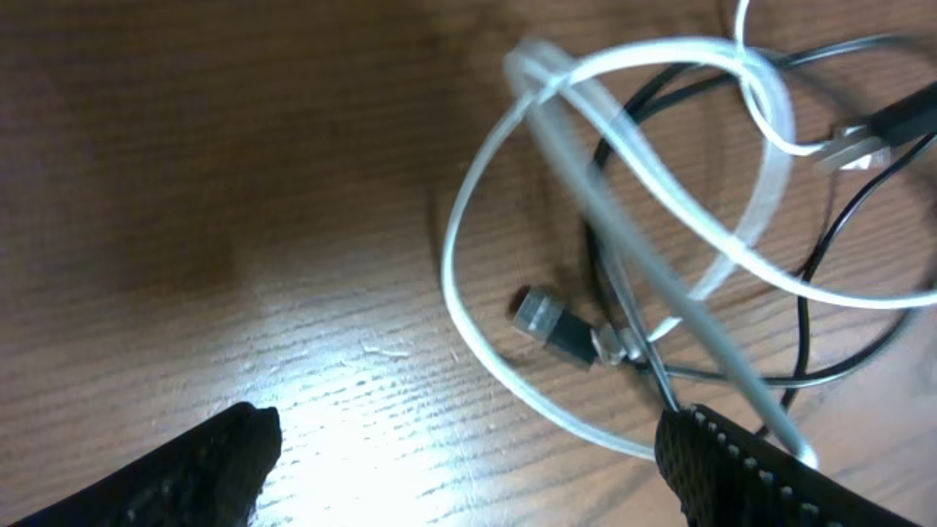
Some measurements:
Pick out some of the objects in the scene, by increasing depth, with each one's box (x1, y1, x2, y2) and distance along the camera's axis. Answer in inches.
1. white cable: [441, 38, 937, 460]; 6.4 in
2. black cable connector: [512, 287, 597, 369]; 6.4 in
3. white cable: [733, 0, 824, 157]; 7.5 in
4. white cable: [505, 40, 791, 343]; 7.5 in
5. black cable connector: [818, 82, 937, 173]; 8.2 in

